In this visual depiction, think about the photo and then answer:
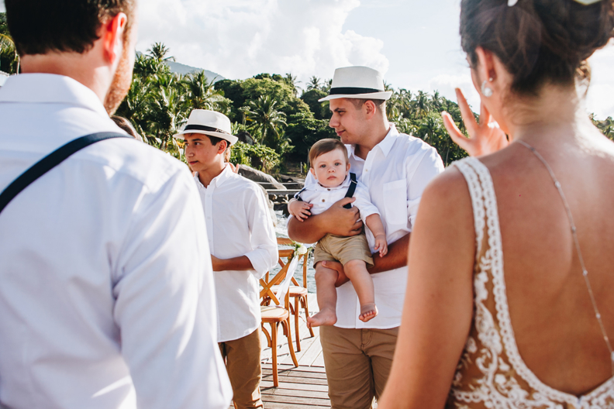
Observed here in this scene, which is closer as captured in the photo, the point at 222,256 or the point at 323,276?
the point at 323,276

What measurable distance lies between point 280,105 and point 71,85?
59.3 metres

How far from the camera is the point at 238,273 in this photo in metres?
3.35

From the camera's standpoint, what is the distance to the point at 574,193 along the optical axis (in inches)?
39.9

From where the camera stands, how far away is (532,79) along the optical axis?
106 centimetres

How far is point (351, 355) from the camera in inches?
106

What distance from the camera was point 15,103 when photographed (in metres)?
1.01

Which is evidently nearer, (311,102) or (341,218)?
(341,218)

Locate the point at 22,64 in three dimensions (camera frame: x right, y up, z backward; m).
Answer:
(-0.68, 0.33, -1.07)

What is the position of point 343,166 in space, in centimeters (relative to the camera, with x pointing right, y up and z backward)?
(24, 25, -301)

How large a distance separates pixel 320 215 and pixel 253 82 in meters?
63.2

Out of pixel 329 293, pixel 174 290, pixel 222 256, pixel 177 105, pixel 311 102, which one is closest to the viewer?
pixel 174 290

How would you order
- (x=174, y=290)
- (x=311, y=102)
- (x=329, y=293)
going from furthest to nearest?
(x=311, y=102) → (x=329, y=293) → (x=174, y=290)

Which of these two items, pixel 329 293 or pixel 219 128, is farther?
pixel 219 128

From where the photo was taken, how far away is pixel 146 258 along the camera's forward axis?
0.92 metres

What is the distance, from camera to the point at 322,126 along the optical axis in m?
56.3

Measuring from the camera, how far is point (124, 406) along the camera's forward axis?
103 centimetres

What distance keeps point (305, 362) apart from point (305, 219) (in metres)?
2.56

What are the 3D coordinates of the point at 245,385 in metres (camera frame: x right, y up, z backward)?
(-0.44, -1.28, -3.31)

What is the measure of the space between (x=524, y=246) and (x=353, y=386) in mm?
1945

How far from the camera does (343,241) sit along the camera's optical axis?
9.10 feet

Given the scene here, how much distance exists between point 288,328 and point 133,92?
26.8 meters

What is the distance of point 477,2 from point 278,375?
14.1 feet
